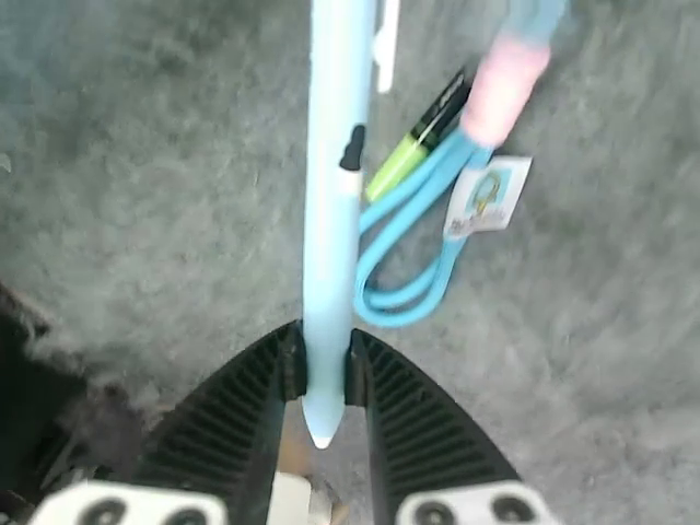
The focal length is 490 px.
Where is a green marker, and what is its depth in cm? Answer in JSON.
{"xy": [421, 139], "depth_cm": 16.8}
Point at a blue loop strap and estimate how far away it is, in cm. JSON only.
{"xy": [457, 152], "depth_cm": 16.7}
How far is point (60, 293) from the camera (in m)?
0.206
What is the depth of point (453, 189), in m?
0.179
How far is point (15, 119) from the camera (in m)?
0.172
